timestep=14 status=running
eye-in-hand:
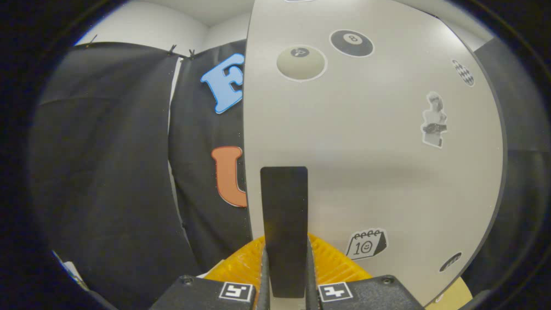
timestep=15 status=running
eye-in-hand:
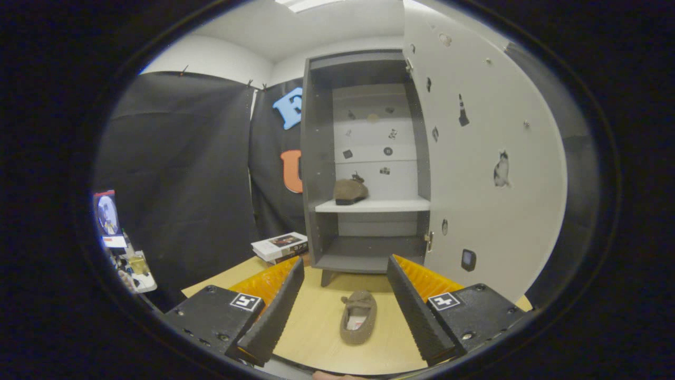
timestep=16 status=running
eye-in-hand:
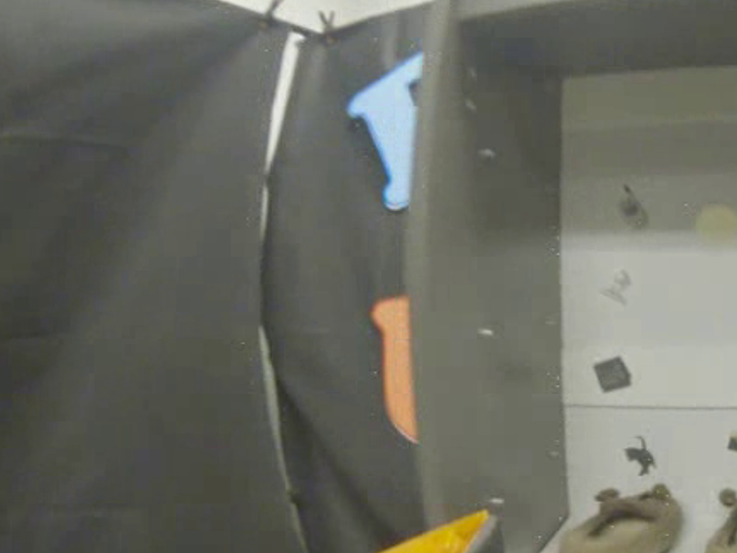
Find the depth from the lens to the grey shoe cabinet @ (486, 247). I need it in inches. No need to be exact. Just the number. 18
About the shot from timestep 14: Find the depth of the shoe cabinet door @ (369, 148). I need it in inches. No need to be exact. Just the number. 6
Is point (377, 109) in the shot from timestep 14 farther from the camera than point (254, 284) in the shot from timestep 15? Yes
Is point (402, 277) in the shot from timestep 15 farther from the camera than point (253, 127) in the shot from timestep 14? No
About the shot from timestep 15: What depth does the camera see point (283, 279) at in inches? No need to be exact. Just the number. 4
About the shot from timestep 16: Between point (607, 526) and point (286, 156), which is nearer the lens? point (607, 526)
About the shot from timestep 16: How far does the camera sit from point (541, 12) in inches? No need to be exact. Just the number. 16
